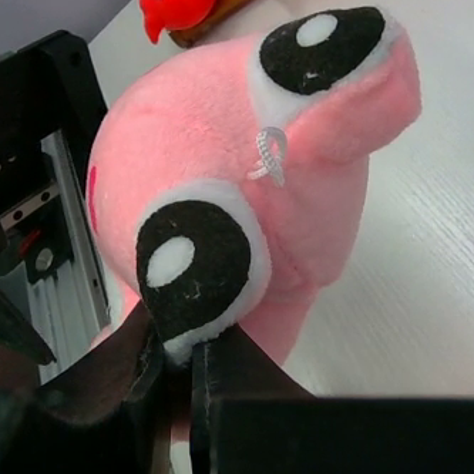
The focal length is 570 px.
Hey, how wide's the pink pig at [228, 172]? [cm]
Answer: 6.9cm
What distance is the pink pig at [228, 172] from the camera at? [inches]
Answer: 4.9in
